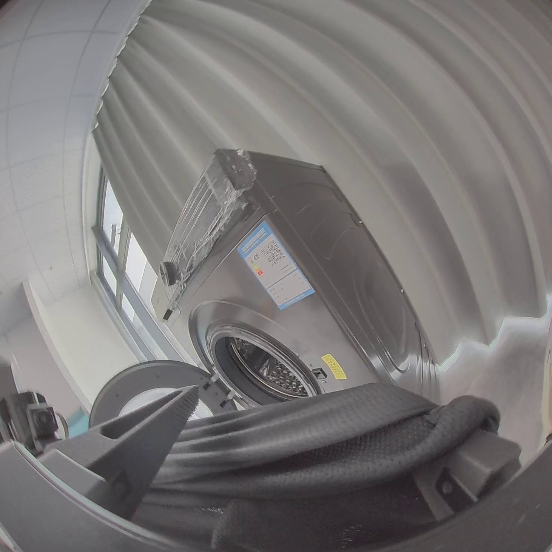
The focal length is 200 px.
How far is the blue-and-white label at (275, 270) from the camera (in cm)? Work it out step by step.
True span ≈ 11.0 cm
Endpoints: (250, 234), (297, 301)
Span in the image = √((297 − 250)² + (301 − 234)²) = 82 px
Distance = focal length × true span / span in the image = 200 × 11.0 / 82 = 26.8 cm
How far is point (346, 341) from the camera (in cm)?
25.3
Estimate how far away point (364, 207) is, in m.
0.523
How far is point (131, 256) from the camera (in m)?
2.056
